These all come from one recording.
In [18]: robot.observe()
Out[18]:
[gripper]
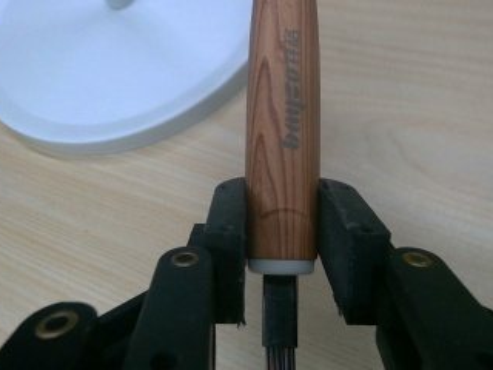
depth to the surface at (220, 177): 16.7 cm
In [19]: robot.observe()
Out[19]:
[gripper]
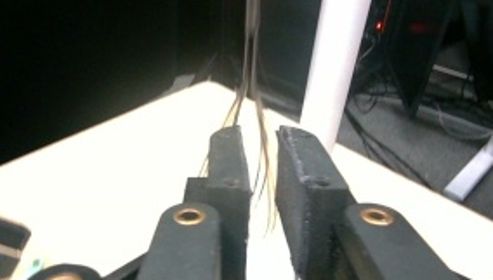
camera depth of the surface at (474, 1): 91.6 cm
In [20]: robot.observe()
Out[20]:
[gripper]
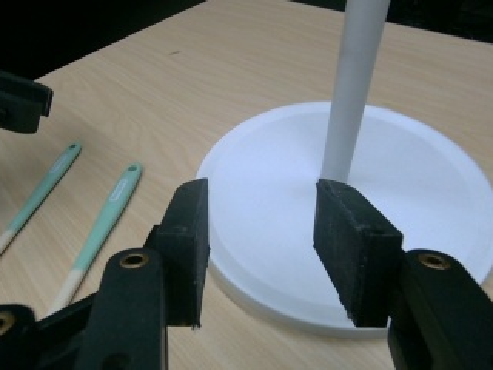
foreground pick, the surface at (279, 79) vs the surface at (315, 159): The surface at (315, 159)
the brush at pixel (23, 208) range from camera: 26.5 cm
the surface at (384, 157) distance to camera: 26.1 cm
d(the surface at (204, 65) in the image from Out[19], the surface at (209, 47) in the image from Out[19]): 8.4 cm
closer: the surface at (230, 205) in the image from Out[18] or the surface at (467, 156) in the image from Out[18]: The surface at (230, 205) in the image from Out[18]
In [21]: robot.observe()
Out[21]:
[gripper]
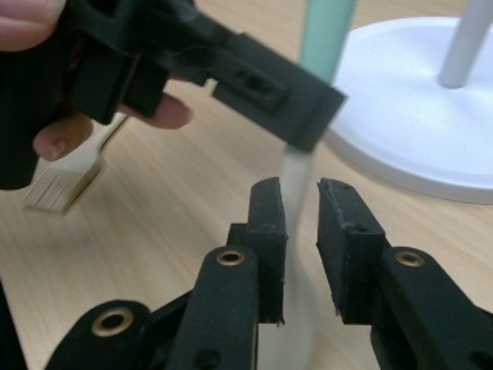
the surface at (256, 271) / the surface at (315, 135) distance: 6.1 cm
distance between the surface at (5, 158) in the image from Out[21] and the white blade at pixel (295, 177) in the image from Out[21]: 12.9 cm
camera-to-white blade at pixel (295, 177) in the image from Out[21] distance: 10.1 cm
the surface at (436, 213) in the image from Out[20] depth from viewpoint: 22.4 cm
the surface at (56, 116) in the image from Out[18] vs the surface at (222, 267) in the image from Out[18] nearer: The surface at (222, 267) in the image from Out[18]
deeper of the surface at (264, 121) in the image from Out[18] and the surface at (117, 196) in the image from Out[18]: The surface at (117, 196) in the image from Out[18]
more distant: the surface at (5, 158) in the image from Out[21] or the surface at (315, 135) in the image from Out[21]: The surface at (5, 158) in the image from Out[21]
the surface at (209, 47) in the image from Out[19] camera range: 170.5 cm
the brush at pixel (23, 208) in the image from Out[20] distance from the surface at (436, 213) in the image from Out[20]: 31.0 cm
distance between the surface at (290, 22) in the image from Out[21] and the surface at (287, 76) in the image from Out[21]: 27.9 cm
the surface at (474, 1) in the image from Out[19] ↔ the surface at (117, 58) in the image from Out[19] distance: 110.5 cm
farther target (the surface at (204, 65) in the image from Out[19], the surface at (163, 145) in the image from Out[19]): The surface at (204, 65) in the image from Out[19]
